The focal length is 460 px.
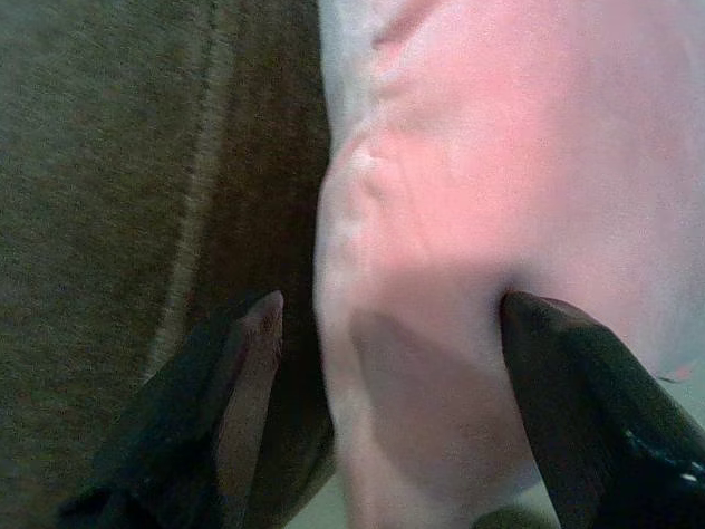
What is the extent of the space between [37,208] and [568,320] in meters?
0.119

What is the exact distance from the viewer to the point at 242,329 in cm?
8.2

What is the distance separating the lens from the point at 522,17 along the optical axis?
0.111m

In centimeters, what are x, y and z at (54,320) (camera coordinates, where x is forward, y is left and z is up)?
(11.1, 7.2, -1.4)

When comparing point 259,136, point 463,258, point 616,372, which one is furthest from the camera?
point 259,136

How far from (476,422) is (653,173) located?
8.5 centimetres

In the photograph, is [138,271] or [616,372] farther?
[138,271]

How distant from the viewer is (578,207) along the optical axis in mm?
112

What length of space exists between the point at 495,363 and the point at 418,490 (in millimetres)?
38

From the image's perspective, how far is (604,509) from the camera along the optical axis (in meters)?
0.065

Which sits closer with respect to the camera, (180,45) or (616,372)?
(616,372)

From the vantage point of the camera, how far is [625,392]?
0.065 meters

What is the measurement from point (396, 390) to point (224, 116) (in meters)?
0.084

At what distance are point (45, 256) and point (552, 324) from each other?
0.114 meters

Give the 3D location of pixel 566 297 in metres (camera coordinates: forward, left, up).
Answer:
(0.113, -0.053, -0.008)

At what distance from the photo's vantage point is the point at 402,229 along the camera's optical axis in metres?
0.109

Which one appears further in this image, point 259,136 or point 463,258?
point 259,136

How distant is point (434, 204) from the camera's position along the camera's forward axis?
108 mm

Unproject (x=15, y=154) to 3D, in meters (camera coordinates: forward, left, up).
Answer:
(0.108, 0.079, 0.026)

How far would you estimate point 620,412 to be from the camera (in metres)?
0.063

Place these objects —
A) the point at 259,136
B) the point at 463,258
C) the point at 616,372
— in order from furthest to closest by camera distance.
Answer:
the point at 259,136 > the point at 463,258 > the point at 616,372

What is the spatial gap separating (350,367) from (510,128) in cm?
7.0

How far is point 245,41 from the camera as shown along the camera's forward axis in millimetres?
126
